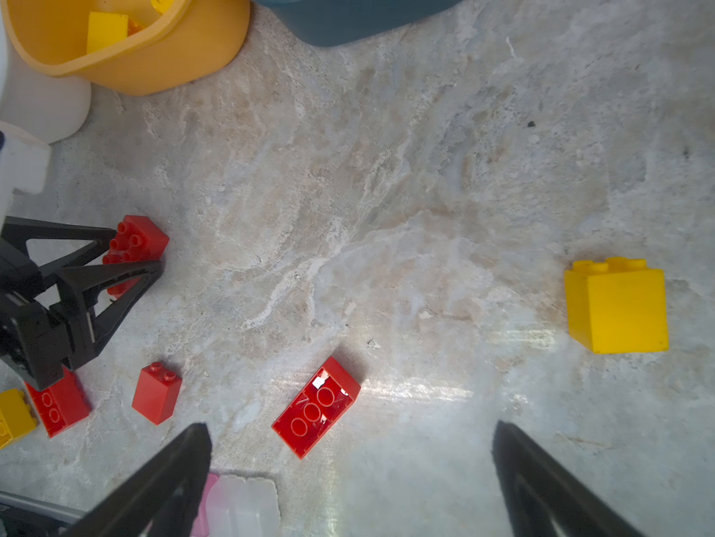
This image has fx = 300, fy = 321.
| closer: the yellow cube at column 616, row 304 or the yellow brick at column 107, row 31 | the yellow cube |
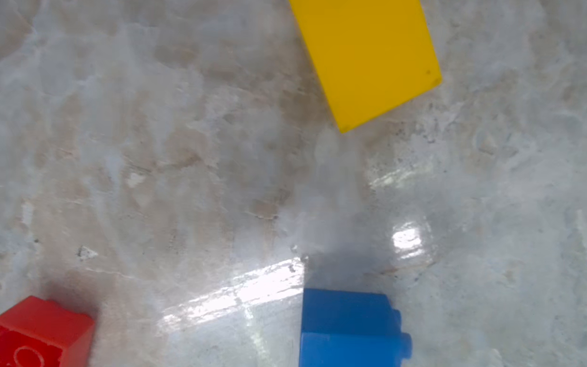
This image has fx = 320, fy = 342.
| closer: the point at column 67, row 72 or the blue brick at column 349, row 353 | the blue brick at column 349, row 353 |
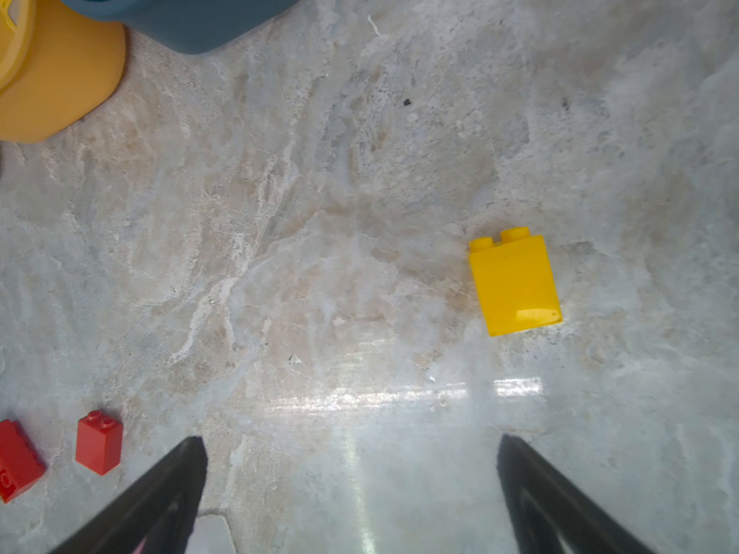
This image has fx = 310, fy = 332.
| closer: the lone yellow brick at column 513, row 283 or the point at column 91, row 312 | the lone yellow brick at column 513, row 283 |
